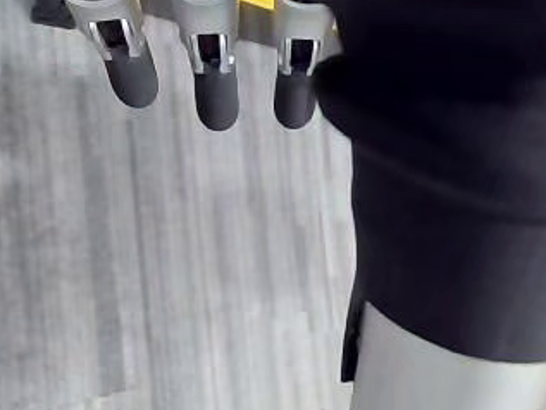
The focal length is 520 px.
Of the spot at (433, 336) and the spot at (324, 336), nearest the camera position is the spot at (433, 336).
The spot at (47, 104) appears at a camera distance of 614 mm.
The spot at (38, 354) and the spot at (174, 398) differ in depth, and the closer of them is the spot at (38, 354).
